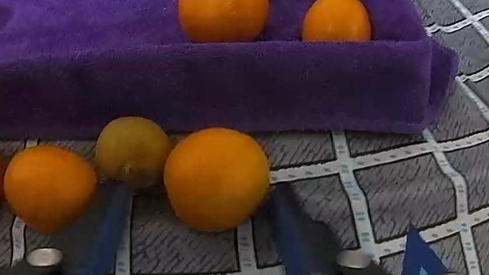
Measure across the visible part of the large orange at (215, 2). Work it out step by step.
Real size ≈ 4.0 cm
Endpoints: (178, 2), (268, 2)
Apparent size = 268 − 178 = 90 px
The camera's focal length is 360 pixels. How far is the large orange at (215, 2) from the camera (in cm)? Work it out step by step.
Distance from the camera = focal length × real size / apparent size = 360 × 4.0 / 90 = 16.0 cm
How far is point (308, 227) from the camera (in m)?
0.09
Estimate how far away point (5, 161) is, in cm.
13.5
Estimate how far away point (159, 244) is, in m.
0.12
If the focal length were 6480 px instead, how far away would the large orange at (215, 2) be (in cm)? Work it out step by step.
Distance from the camera = focal length × real size / apparent size = 6480 × 4.0 / 90 = 288.0 cm
